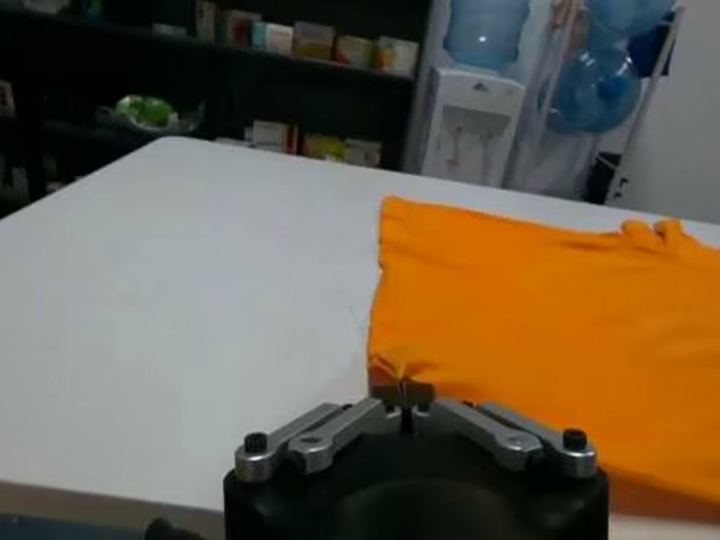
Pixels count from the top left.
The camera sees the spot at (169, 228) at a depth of 479 mm.
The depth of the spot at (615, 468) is 249 mm.
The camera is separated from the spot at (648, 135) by 2011 mm.
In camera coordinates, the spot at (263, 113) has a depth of 2024 mm.
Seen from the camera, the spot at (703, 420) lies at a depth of 316 mm.
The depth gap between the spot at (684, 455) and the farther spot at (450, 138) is 1413 mm.
